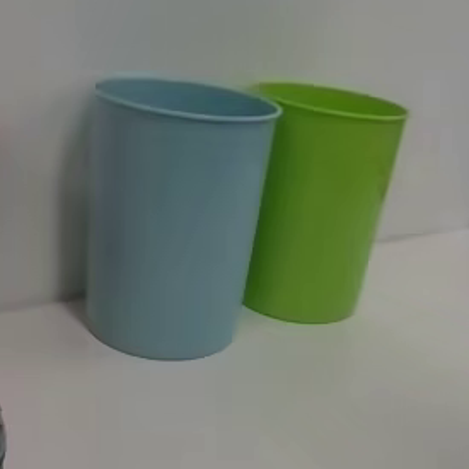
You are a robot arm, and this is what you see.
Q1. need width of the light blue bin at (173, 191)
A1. 145 millimetres

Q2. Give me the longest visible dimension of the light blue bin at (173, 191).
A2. 262 millimetres

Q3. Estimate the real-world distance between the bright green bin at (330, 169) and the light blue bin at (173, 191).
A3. 170 millimetres

